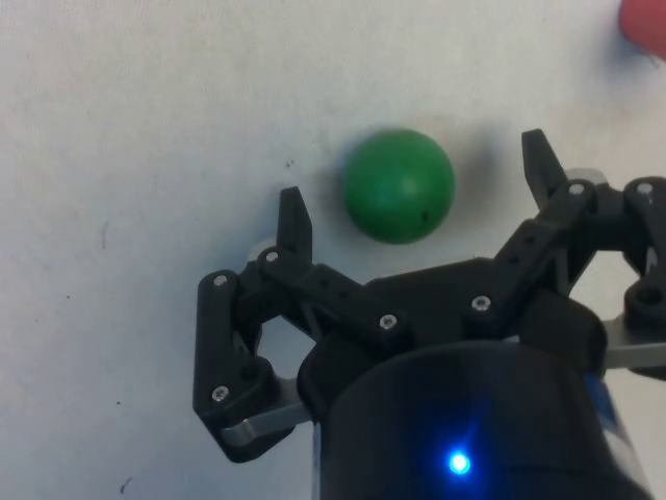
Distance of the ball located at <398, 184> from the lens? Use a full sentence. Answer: The camera's distance to the ball located at <398, 184> comes out to 0.224 m.
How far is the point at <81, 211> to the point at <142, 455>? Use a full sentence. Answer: distance from the point at <81, 211> to the point at <142, 455> is roughly 0.158 m
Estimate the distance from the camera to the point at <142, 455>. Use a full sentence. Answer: From where the picture was taken, the point at <142, 455> is about 0.349 m away.
